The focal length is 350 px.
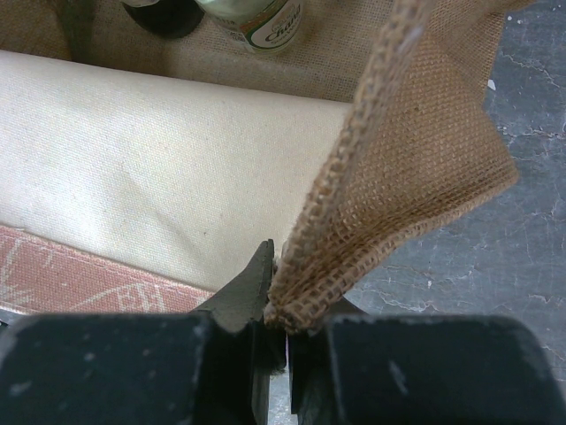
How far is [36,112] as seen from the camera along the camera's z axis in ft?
0.486

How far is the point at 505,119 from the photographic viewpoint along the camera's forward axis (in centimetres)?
25.9

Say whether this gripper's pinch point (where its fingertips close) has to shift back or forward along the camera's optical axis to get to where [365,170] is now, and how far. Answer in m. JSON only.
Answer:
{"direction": "back", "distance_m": 0.057}

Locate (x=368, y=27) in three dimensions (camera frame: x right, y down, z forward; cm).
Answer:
(6.5, -14.0, 25.9)

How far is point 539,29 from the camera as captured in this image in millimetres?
246

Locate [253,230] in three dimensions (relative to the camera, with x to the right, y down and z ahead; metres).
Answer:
(-0.013, 0.007, 0.151)

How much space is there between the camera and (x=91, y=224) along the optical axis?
153 millimetres

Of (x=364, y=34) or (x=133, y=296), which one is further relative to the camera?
(x=364, y=34)

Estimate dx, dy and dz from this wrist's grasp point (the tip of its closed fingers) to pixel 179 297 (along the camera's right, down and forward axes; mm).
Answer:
(-44, 20, 5)

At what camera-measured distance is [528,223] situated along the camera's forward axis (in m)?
0.267

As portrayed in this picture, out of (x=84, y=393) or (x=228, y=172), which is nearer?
(x=84, y=393)

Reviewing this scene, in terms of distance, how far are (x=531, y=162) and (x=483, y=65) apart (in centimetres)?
8.2

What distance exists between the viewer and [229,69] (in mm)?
281

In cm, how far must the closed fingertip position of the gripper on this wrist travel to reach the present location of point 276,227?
1.1

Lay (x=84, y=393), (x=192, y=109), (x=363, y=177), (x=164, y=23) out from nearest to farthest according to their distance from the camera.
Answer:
1. (x=84, y=393)
2. (x=363, y=177)
3. (x=192, y=109)
4. (x=164, y=23)

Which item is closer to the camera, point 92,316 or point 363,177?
point 92,316

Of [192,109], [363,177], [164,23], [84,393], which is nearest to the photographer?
[84,393]

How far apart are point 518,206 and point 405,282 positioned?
0.344 ft

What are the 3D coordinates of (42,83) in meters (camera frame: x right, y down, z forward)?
(-0.103, -0.056, 0.147)

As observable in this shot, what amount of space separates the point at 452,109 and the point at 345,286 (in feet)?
0.249

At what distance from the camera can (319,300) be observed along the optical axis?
0.076 m

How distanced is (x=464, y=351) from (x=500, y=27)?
0.288m

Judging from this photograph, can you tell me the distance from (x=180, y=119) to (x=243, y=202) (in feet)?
0.144

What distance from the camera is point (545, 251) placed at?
0.882 ft

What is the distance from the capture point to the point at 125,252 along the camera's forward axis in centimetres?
15.4

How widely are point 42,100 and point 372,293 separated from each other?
0.851 ft

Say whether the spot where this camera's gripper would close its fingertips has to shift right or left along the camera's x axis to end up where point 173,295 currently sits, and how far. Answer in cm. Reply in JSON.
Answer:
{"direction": "left", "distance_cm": 4.7}
